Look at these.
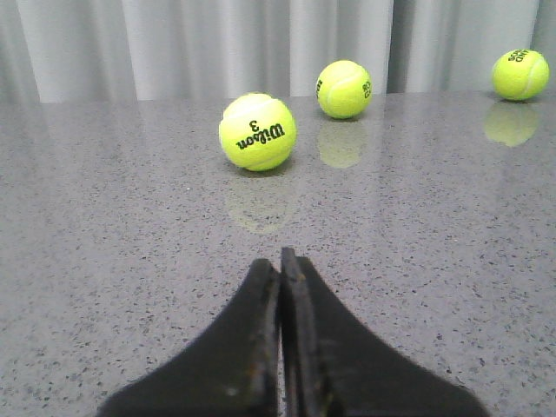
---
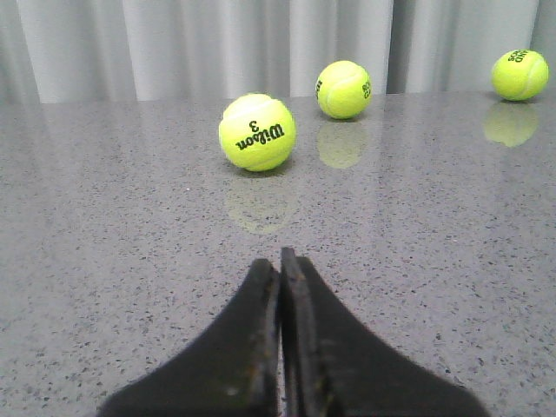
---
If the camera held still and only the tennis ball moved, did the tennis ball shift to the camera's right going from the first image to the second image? Yes
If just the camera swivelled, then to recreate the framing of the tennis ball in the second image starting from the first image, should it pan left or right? Left
